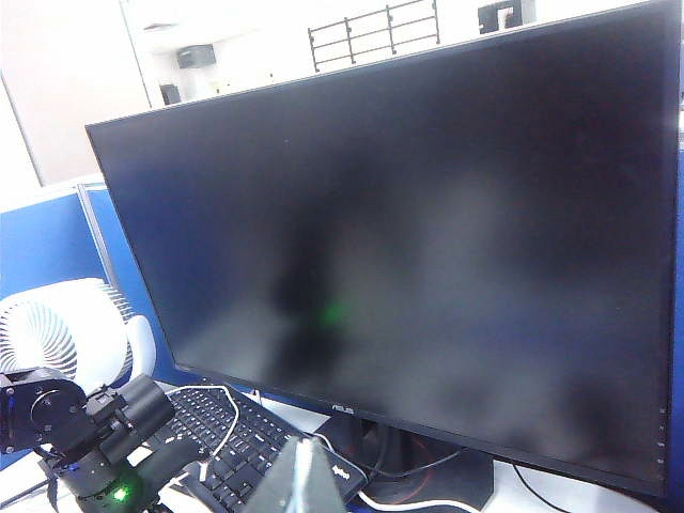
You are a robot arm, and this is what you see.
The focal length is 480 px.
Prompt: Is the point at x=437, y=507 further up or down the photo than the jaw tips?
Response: Down.

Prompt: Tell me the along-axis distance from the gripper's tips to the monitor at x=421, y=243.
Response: 10.0 in.

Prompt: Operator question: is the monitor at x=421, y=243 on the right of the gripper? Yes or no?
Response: Yes.

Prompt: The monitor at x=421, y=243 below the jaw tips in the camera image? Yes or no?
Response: No.

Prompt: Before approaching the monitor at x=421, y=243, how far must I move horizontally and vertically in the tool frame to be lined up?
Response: Right 2.3 in and down 4.0 in.

